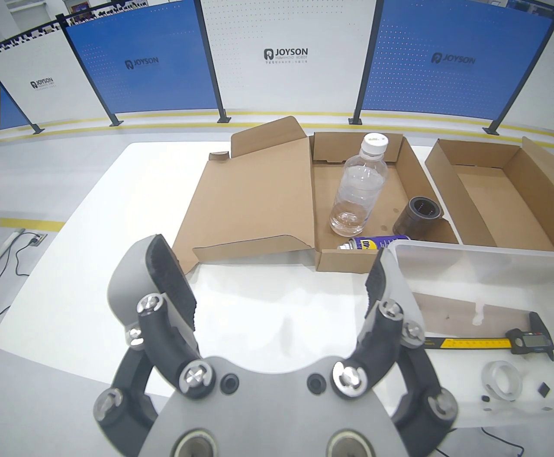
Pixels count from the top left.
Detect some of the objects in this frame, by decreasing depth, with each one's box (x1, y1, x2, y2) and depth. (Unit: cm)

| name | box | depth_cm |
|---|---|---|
| open cardboard box | [173, 116, 457, 273] | 40.5 |
| black cylinder | [393, 196, 441, 240] | 35.3 |
| blue spray can | [338, 235, 410, 250] | 32.9 |
| clear plastic bottle | [330, 133, 388, 237] | 28.0 |

